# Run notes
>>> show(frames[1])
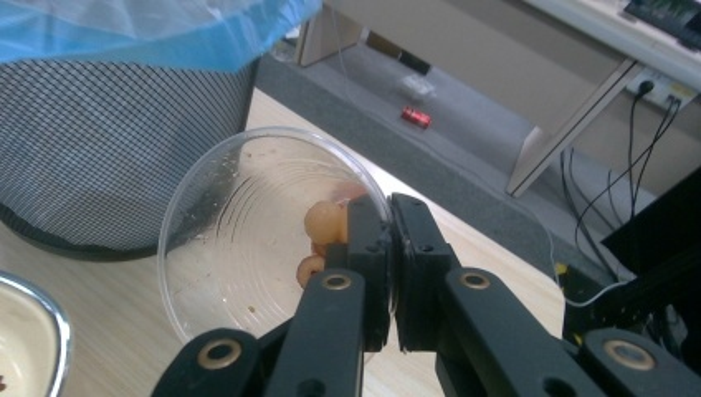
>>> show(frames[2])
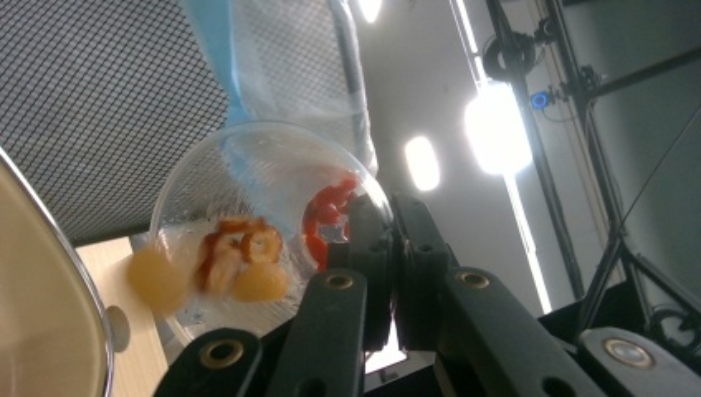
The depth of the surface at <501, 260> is 327.0 cm.
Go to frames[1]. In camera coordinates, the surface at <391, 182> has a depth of 43.4 cm.
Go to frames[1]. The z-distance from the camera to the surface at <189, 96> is 21.1 cm.
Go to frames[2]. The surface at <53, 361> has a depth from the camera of 13.3 cm.
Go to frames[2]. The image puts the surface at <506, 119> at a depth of 294.4 cm.
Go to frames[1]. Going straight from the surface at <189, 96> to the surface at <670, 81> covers 142.5 cm.
